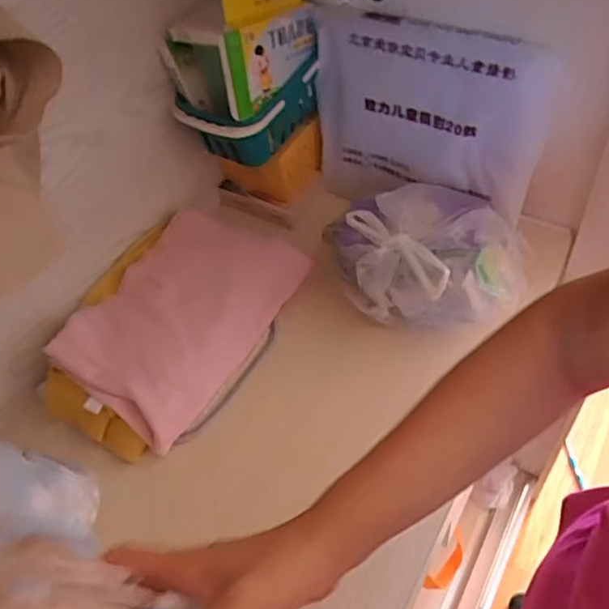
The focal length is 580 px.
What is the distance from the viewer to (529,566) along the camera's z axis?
1279 millimetres

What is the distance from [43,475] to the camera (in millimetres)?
567

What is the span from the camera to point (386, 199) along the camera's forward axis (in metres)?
0.675

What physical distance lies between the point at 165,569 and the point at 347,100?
0.579 meters

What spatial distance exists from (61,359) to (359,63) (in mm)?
477

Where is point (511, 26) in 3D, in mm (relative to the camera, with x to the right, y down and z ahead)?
(213, -287, 579)

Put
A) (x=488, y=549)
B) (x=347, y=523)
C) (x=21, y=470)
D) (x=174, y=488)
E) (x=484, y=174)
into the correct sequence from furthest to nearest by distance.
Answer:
1. (x=488, y=549)
2. (x=484, y=174)
3. (x=174, y=488)
4. (x=21, y=470)
5. (x=347, y=523)

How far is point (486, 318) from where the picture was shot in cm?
66.0

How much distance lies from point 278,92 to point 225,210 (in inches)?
9.07

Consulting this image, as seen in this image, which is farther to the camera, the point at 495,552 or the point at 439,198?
the point at 495,552

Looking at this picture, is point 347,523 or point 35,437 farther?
point 35,437

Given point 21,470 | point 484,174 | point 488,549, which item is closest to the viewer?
point 21,470

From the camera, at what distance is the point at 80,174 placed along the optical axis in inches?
27.00

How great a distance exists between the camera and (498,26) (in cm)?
58.6

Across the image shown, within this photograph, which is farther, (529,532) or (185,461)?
(529,532)

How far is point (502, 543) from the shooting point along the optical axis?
4.141 feet

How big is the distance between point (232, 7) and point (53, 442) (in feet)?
1.677

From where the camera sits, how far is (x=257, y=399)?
2.262ft

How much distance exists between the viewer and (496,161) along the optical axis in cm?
67.9

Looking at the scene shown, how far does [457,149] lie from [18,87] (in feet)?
1.540

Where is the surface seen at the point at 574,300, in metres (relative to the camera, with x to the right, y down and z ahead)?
(0.185, -0.002, 0.380)

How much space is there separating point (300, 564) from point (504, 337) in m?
0.209

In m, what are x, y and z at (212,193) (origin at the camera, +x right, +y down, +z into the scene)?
(-0.133, -0.164, 0.870)
